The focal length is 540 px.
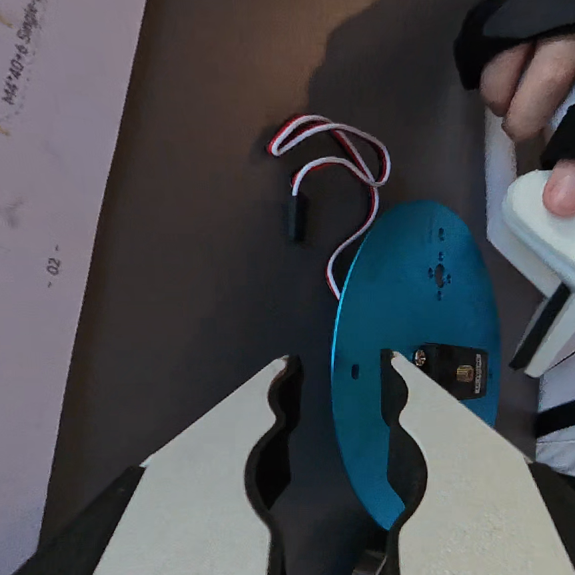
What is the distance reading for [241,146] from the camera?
6.96 inches

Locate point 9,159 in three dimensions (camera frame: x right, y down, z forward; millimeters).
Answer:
(-56, -24, 128)

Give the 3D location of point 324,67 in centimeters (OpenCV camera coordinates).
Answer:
(1.5, -7.2, 21.1)

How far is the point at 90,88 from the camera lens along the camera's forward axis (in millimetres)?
144

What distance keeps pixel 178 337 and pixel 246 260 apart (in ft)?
0.114

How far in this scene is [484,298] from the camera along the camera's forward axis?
0.719 ft

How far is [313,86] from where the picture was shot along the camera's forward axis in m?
0.205

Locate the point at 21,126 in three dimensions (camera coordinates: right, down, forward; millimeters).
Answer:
(-55, -31, 131)

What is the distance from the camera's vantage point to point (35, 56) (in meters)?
0.136

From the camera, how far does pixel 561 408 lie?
343mm

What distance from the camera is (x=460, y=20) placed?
294 mm

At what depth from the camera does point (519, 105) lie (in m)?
0.238

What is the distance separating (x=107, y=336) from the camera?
0.137 meters
